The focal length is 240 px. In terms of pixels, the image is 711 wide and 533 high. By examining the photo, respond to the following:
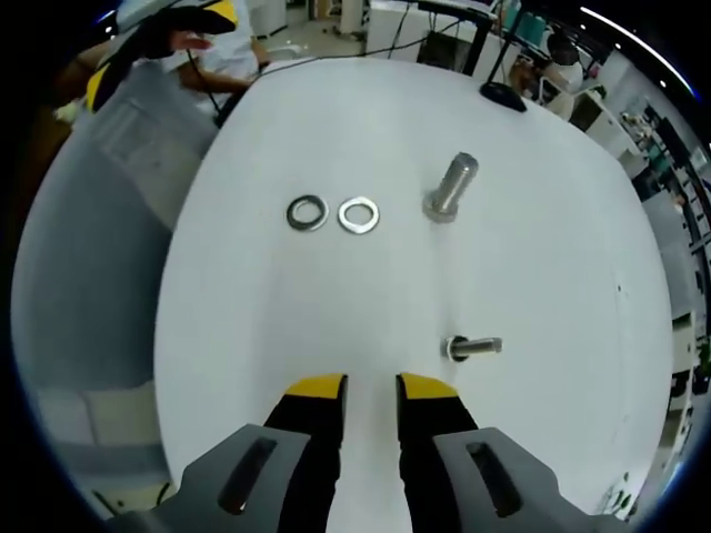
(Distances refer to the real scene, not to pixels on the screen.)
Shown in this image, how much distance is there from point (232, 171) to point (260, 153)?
36mm

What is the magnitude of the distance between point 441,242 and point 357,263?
0.074m

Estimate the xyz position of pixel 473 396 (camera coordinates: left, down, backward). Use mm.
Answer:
(-86, 97, -149)

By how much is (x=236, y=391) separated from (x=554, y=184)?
44.1 centimetres

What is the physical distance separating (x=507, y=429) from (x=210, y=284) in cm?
27.9

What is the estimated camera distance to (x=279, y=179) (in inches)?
7.98

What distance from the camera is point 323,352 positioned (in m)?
0.156

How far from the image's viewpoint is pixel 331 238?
18.5 cm

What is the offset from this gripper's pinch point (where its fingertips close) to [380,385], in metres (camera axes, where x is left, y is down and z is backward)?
(-0.008, 0.018, -0.025)

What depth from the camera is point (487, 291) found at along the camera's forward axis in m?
0.178

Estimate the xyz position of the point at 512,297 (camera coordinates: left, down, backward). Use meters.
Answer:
(-0.133, 0.022, -0.178)

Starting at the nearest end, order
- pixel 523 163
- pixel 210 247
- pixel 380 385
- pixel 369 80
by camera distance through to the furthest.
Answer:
pixel 380 385, pixel 210 247, pixel 523 163, pixel 369 80

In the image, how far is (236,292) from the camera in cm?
16.5

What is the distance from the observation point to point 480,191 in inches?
8.44

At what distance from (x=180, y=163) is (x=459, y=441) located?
351 millimetres

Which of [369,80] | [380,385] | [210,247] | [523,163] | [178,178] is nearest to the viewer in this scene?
[380,385]

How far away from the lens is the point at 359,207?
19.6 centimetres

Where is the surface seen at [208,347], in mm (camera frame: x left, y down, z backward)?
(121, 59, -149)

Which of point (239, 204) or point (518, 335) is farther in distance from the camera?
point (239, 204)

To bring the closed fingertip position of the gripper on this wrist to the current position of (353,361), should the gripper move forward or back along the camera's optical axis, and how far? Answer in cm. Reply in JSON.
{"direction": "forward", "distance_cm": 3.0}

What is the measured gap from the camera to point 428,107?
26.4 cm

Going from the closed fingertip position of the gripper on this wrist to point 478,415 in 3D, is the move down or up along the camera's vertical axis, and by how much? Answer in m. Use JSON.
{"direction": "down", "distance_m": 0.052}

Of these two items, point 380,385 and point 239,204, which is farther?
point 239,204

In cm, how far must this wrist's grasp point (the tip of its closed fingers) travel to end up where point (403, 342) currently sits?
4.5

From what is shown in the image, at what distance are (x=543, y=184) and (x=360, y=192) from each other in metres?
0.255

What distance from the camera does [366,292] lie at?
0.172 meters

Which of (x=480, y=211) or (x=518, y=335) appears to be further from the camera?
(x=480, y=211)
